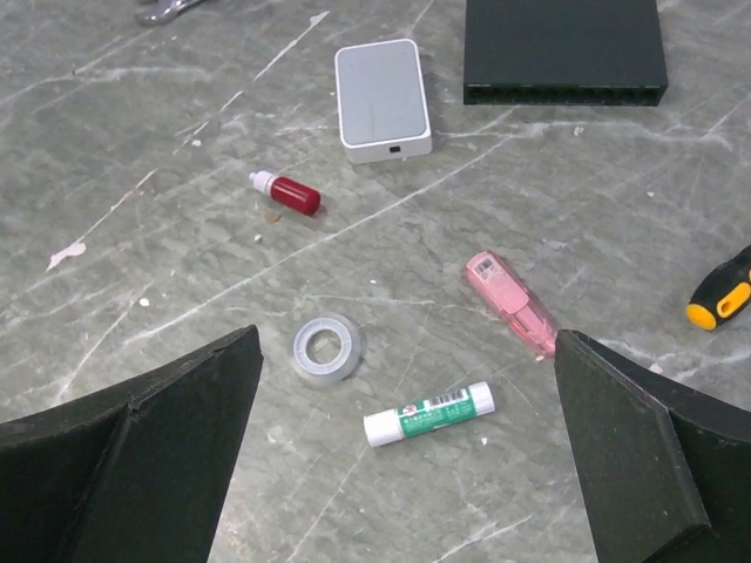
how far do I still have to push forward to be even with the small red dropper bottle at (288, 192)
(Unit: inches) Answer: About 8.4 in
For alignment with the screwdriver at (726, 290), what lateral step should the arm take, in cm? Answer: 19.7 cm to the right
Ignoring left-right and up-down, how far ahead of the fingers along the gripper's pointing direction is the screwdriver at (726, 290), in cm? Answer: About 12.2 cm
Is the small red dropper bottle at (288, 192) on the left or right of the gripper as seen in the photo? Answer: Left
